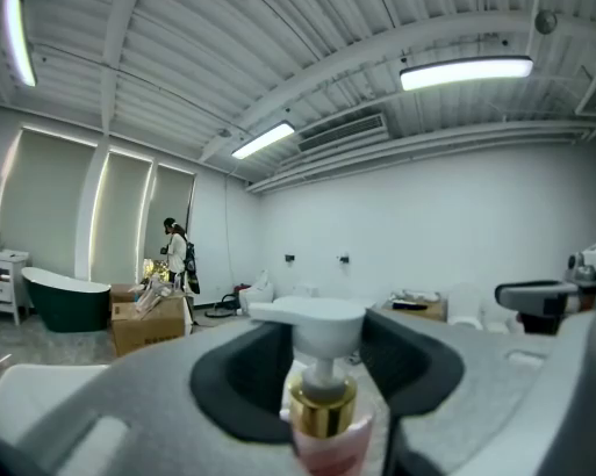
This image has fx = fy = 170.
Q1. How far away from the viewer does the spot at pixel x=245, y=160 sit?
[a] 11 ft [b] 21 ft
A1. a

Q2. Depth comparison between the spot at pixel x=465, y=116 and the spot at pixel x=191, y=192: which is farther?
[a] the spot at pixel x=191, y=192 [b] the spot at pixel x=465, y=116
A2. a

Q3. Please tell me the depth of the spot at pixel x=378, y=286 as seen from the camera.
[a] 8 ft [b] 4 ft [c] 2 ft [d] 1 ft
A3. a

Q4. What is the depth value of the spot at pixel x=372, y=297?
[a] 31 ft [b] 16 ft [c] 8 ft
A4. c

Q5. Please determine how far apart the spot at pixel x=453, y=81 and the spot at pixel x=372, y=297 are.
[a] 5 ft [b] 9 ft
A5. b

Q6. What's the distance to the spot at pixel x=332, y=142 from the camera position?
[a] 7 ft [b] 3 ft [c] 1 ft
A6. a

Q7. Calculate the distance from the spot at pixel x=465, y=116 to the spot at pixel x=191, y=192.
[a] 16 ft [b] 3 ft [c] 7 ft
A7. a

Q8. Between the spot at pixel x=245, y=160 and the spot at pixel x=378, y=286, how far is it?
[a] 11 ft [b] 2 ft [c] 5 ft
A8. a

